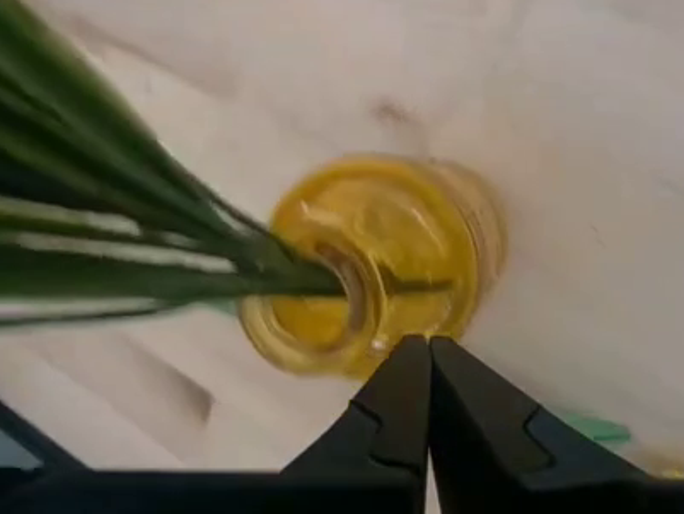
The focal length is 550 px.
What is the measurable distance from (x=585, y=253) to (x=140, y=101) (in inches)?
8.59

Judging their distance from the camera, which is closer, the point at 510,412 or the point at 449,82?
the point at 510,412

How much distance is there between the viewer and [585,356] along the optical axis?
21.4 centimetres

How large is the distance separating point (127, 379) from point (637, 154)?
273mm

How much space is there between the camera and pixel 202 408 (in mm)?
290

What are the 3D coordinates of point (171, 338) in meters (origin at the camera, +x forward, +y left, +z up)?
(0.290, 0.088, -0.043)

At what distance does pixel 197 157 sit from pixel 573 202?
0.173 meters

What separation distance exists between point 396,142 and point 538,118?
0.058 metres

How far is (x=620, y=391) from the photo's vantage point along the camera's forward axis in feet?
0.694

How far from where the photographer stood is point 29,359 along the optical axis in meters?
0.331

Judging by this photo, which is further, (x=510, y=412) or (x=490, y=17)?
(x=490, y=17)

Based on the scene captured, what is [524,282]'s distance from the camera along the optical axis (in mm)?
219

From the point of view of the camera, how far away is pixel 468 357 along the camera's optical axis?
9.2cm

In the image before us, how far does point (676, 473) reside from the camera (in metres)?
0.206

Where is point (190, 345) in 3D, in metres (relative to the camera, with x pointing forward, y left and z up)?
(0.286, 0.077, -0.046)

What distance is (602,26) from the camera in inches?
7.65

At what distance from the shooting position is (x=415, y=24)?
220 millimetres

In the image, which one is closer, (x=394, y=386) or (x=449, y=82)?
(x=394, y=386)

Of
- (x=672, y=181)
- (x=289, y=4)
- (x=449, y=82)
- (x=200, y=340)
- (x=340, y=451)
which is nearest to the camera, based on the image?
(x=340, y=451)

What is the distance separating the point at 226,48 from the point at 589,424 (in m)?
0.228

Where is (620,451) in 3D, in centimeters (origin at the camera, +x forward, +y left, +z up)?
(21.5, -11.4, -8.0)

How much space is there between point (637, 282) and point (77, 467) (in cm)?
31.9

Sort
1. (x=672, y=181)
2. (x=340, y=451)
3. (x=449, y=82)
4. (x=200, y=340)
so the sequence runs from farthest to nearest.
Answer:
(x=200, y=340) > (x=449, y=82) > (x=672, y=181) > (x=340, y=451)
